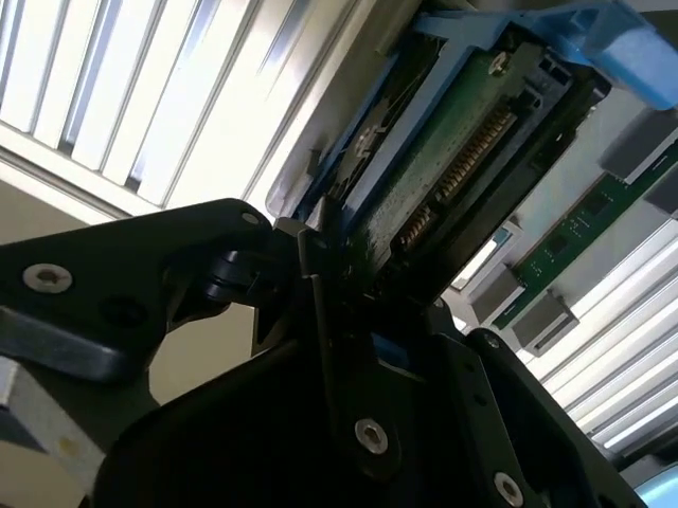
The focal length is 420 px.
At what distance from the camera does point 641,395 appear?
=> 12.8 inches.
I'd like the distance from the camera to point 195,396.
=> 2.5 inches.
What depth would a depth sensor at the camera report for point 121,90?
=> 8.8 inches.
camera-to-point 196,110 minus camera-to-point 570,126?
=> 5.5 inches.
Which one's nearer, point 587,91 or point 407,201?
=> Point 587,91.
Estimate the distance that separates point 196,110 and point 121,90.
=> 1.6 inches.
